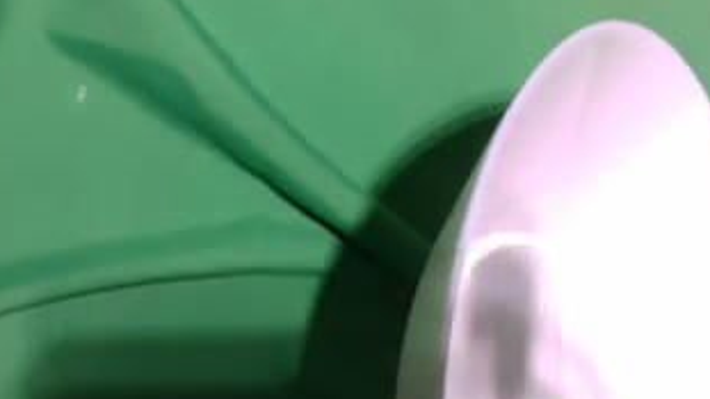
Looking at this photo, what's the depth of the spot at pixel column 247, row 144? Tell me briefly.
Answer:
It's 32.8 centimeters away.
Along the viewing direction, how far away is the spot at pixel column 528, row 231? Tell me briefly.
Answer:
Somewhere near 26.1 centimeters.
When you look at this picture and think about how far things are from the camera, which would you say is nearer, the spot at pixel column 638, row 49 or the spot at pixel column 355, row 315? Tell me briefly.
Answer:
Pretty sure it's the spot at pixel column 638, row 49.
Distance of the spot at pixel column 133, row 251 from the lens? Tell me briefly.
Answer:
It's roughly 32.8 centimeters from the lens.
Please report the distance between the lens and the spot at pixel column 708, row 297. Tell me briefly.
Answer:
About 26.3 centimeters from the camera.
How far is the spot at pixel column 60, row 229 from where the picture was taken? Tell me briefly.
Answer:
I'd estimate 32.3 centimeters.
